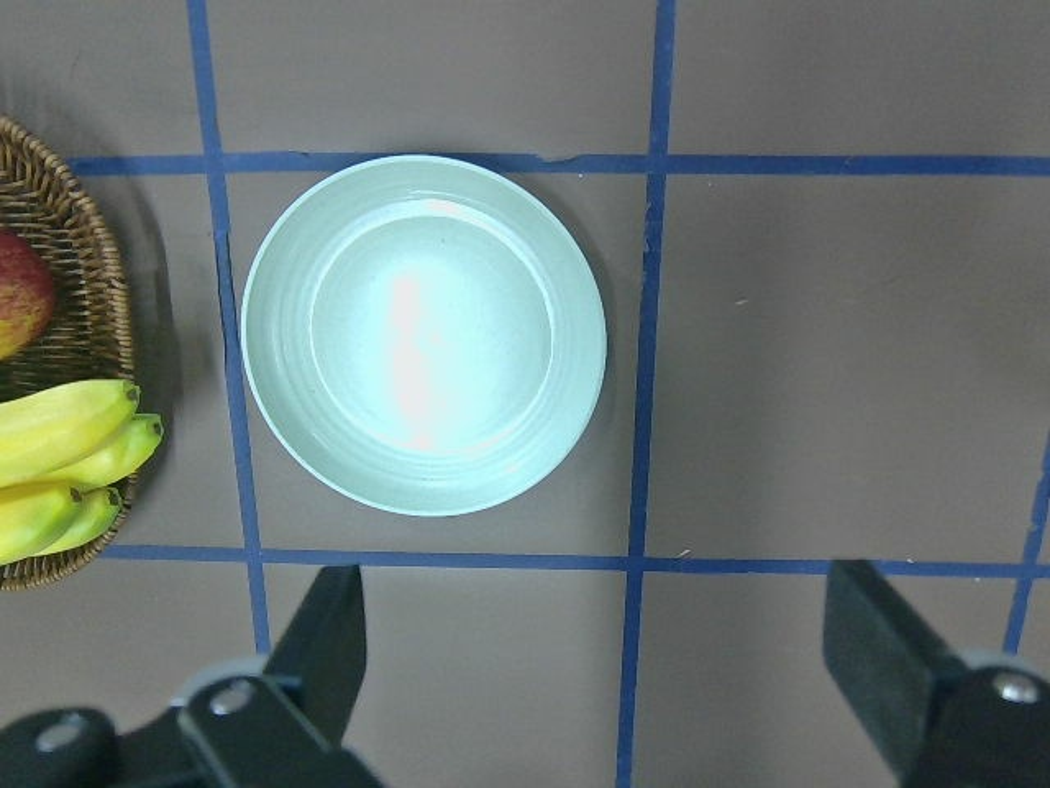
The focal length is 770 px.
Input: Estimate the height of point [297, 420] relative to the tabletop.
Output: 19 millimetres
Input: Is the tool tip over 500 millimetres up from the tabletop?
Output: no
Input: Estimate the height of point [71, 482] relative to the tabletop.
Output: 75 millimetres
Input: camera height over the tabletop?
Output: 425 millimetres
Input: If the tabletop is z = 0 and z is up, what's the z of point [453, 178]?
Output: 18 millimetres
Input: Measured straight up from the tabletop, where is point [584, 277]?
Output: 18 millimetres
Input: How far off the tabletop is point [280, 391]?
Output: 19 millimetres
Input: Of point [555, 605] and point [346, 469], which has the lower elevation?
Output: point [555, 605]
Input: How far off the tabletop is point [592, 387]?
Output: 22 millimetres
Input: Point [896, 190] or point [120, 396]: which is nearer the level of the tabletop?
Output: point [896, 190]
